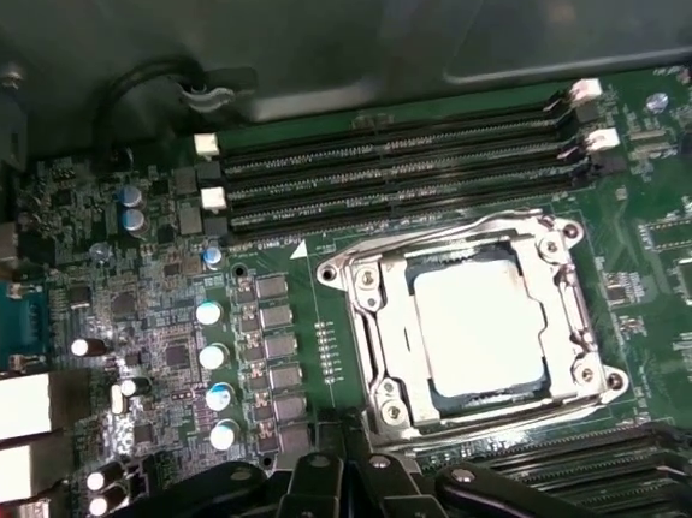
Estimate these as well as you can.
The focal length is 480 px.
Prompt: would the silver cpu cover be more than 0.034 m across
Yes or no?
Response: yes

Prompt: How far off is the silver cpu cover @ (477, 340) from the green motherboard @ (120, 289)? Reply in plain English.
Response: 0.127 m or so.

